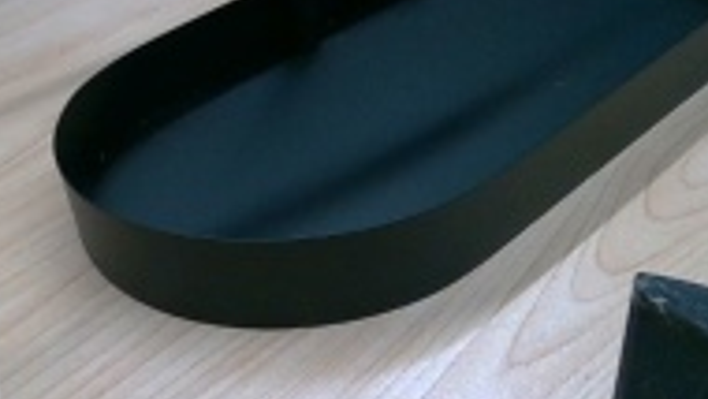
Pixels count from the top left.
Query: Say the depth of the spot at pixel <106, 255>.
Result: Seen from the camera, the spot at pixel <106, 255> lies at a depth of 9.1 in.
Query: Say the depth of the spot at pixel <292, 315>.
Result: Seen from the camera, the spot at pixel <292, 315> lies at a depth of 8.6 in.
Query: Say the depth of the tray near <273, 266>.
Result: Seen from the camera, the tray near <273, 266> lies at a depth of 8.3 in.
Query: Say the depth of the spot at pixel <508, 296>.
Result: Seen from the camera, the spot at pixel <508, 296> lies at a depth of 8.9 in.
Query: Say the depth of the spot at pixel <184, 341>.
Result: Seen from the camera, the spot at pixel <184, 341> lies at a depth of 8.5 in.
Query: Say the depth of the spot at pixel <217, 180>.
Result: Seen from the camera, the spot at pixel <217, 180> lies at a depth of 11.1 in.
